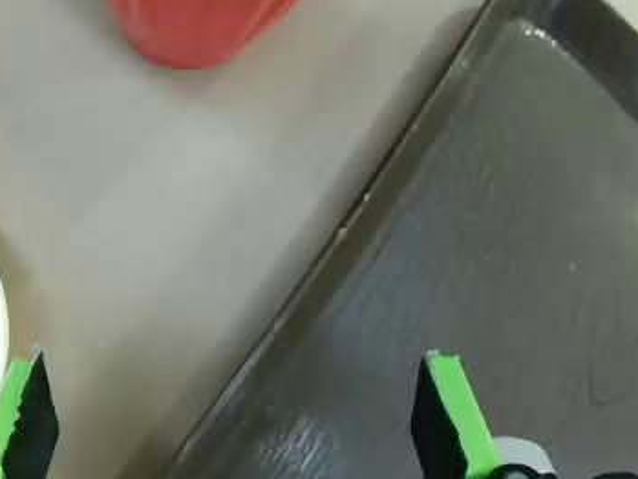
### Quick one: depth of point (615, 282)? Measure in inches. A rough figure will do.
12 inches.

### Distance of point (501, 306) relative to point (293, 269)? Measure in inches. A rough figure will do.
4 inches.

### Which is nearest the camera out of point (50, 322) and point (501, 306)?
Point (50, 322).

### Estimate how far from the lens point (293, 269) is. Measure in inches. A rough figure will do.
10 inches.

### does point (315, 381) exceed 5.7 inches in distance from the camera
Yes.

